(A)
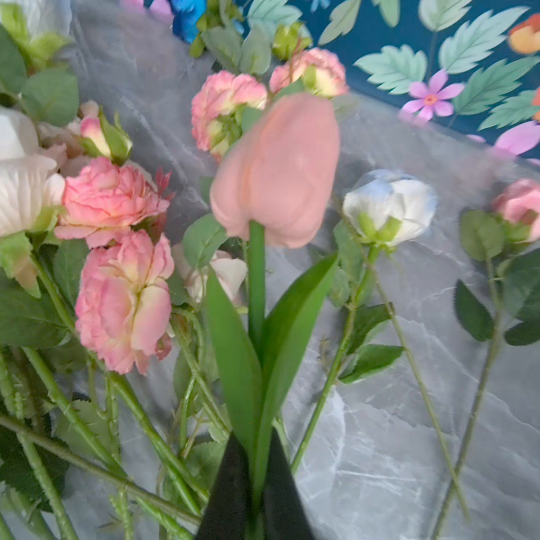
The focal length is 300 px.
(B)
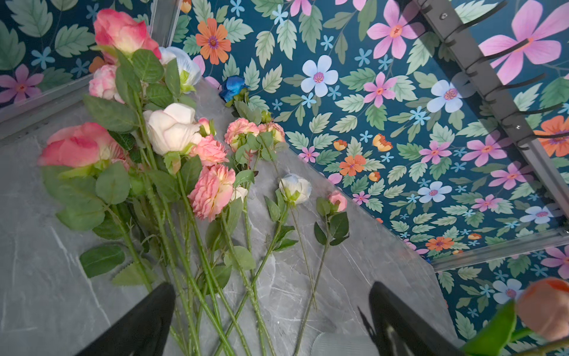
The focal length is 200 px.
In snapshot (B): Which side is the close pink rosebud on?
left
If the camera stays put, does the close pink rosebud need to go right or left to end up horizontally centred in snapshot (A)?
right
